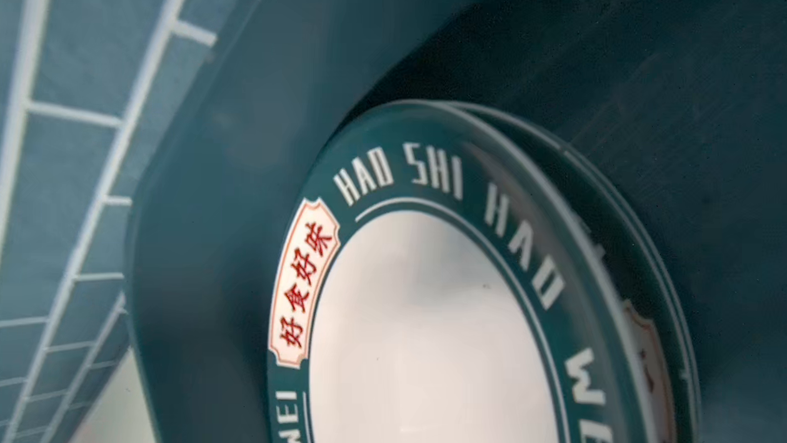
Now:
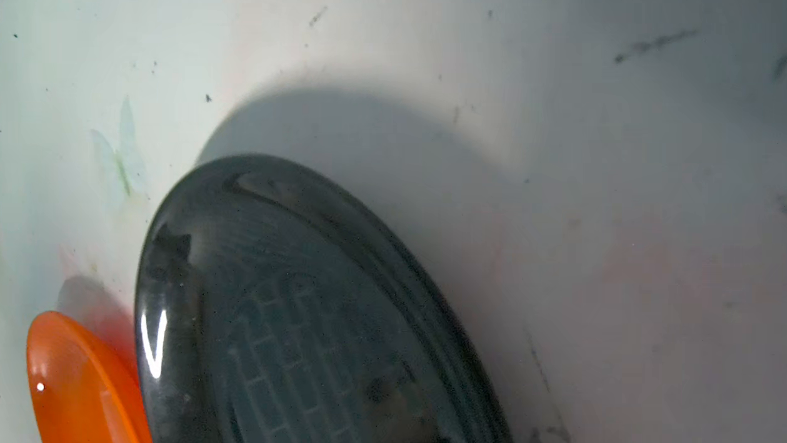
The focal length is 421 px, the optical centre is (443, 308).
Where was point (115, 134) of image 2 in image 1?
out of view
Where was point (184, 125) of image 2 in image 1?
out of view
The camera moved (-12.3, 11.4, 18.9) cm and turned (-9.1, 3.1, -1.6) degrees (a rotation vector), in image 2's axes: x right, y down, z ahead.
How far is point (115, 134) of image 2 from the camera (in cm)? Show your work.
In image 1: out of view, so can't triangulate
Depth ≈ 16.8 cm
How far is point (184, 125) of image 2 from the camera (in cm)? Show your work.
In image 1: out of view, so can't triangulate
Depth ≈ 14.1 cm
